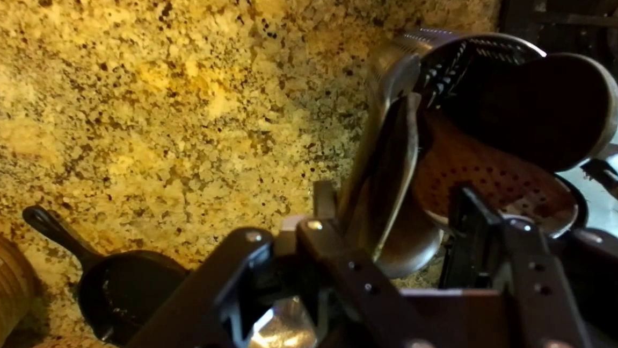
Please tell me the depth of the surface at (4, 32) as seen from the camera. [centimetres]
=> Looks like 43.7 centimetres.
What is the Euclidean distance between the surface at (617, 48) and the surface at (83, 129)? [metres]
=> It's about 0.595 metres.
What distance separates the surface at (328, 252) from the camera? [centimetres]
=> About 10.3 centimetres from the camera.
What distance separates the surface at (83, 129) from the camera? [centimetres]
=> 47.1 centimetres or so.
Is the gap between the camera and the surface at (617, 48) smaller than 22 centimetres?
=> No.
